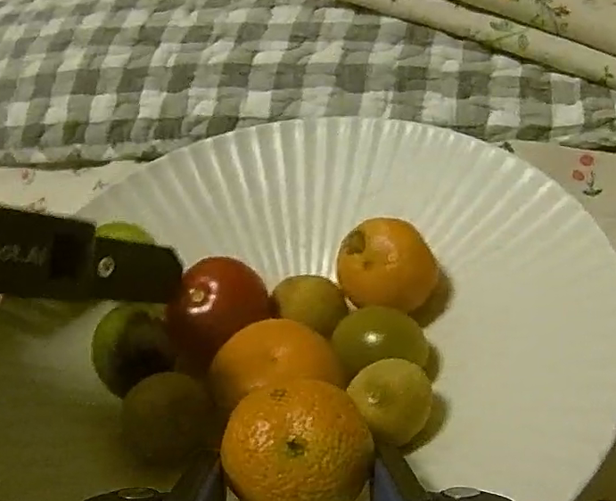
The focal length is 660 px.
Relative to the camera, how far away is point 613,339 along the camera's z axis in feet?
0.583

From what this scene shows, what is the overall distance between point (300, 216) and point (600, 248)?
12.0cm

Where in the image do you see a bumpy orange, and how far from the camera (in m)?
(298, 454), 0.144 m

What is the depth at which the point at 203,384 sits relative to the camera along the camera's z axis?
0.199 m

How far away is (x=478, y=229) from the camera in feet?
0.790

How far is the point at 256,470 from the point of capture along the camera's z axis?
0.476 ft

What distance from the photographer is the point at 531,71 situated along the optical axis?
31.1cm

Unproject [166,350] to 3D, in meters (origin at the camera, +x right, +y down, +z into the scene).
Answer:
(-0.045, 0.031, 0.206)

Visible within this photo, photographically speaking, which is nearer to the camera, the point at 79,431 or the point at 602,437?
the point at 602,437

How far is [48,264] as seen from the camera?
139 mm

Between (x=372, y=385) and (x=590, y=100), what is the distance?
190 millimetres

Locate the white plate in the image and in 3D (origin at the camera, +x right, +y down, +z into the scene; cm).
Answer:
(519, 224), at (7.6, -1.0, 23.2)

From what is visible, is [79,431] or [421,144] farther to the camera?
[421,144]

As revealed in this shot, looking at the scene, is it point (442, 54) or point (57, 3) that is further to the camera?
point (57, 3)

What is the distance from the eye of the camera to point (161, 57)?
0.362 m

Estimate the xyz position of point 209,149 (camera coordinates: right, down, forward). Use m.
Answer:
(-0.043, -0.044, 0.286)

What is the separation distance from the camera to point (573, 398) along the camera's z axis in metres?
0.171

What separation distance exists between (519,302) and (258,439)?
109 millimetres
